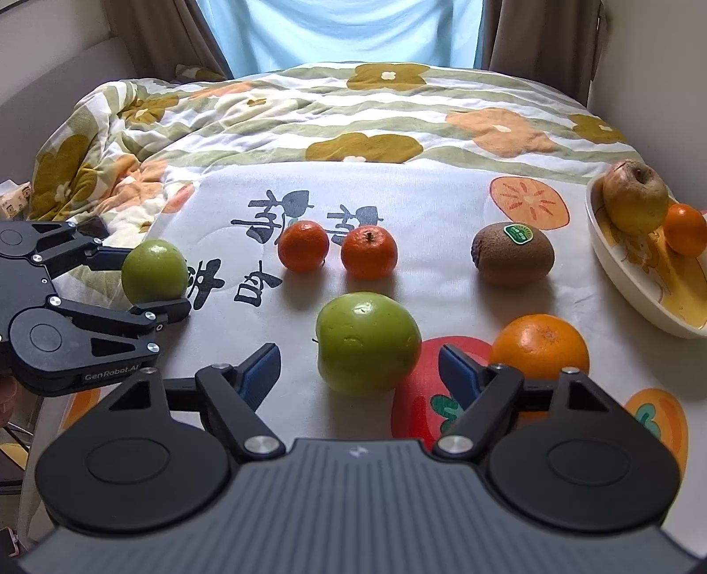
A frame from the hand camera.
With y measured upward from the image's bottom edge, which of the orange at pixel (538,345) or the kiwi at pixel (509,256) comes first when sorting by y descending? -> The kiwi
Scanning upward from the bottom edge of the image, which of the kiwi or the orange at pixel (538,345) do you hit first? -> The orange
